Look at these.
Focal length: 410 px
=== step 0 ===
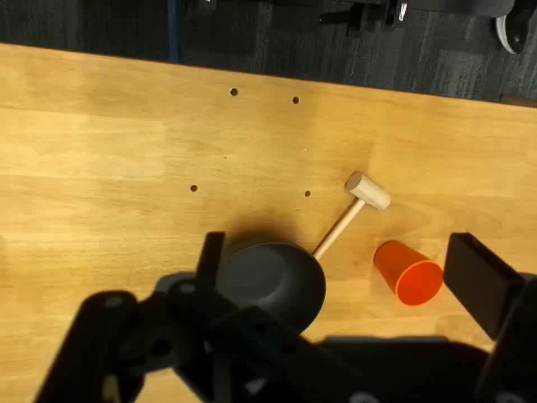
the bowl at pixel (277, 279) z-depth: 24 inches
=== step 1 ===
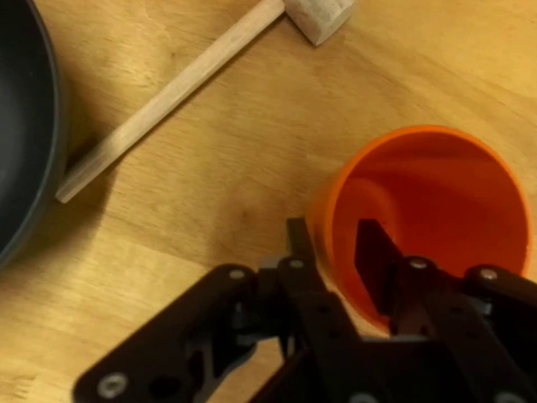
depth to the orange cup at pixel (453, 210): 7 inches
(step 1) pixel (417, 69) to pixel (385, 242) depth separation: 4 inches
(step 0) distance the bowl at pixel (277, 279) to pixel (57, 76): 16 inches
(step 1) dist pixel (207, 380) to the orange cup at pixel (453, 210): 5 inches
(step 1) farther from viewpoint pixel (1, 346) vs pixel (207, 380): pixel (1, 346)
